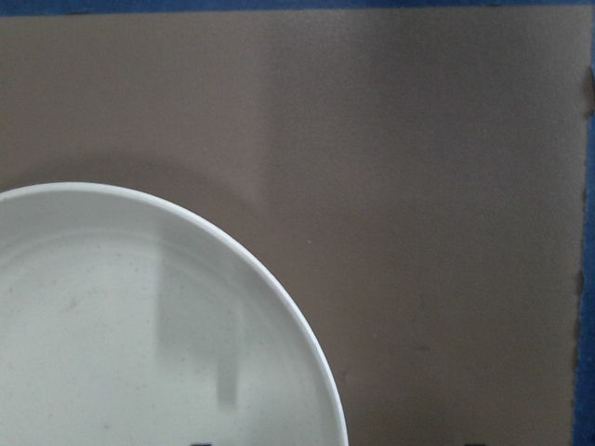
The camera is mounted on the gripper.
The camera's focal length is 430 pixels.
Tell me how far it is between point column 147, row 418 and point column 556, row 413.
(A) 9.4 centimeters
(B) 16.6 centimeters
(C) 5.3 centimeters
(B)

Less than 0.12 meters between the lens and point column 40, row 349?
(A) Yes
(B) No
(B)

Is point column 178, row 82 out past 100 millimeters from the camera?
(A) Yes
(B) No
(A)

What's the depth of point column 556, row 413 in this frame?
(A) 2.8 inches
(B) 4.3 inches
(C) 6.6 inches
(C)

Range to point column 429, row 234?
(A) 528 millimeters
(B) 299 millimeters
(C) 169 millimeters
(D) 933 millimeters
(C)

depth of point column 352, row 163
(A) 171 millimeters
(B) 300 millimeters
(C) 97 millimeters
(A)

